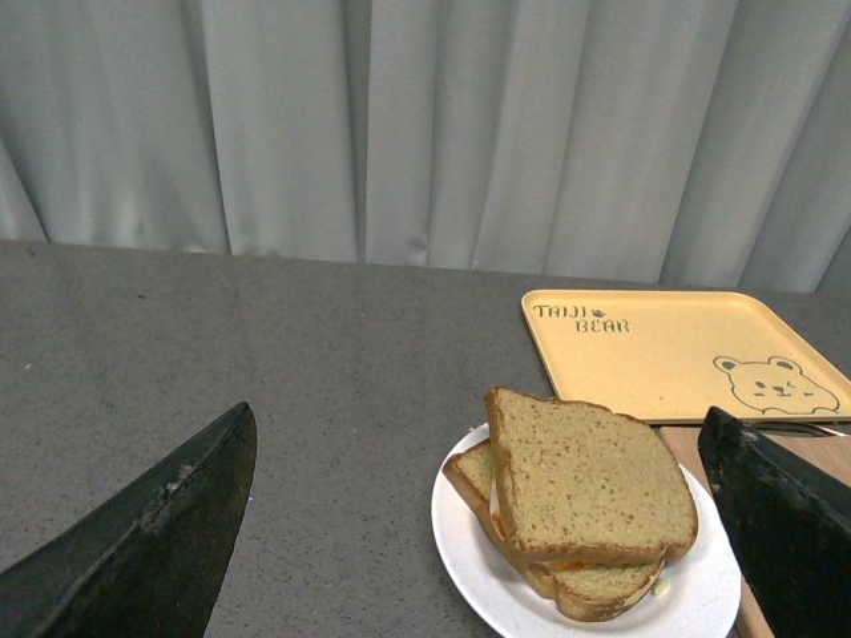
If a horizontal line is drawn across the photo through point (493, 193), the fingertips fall below it.
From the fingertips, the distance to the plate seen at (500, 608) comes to 25.6 cm.
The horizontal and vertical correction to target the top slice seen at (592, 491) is 9.7 cm right and 19.4 cm down.
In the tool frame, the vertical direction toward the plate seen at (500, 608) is down.
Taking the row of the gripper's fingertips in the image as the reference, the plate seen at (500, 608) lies below it.
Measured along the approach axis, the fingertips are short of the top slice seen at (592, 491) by 16.2 cm.
